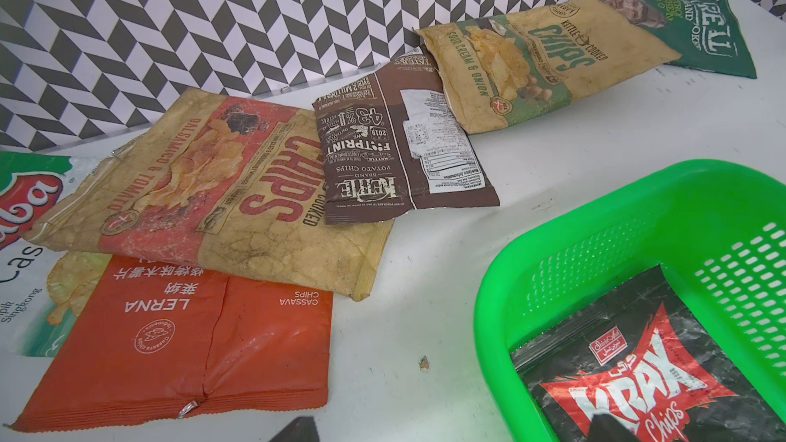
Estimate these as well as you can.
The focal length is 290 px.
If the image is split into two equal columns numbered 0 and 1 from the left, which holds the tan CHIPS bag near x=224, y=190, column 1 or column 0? column 0
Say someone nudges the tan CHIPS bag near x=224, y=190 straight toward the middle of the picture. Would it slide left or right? right
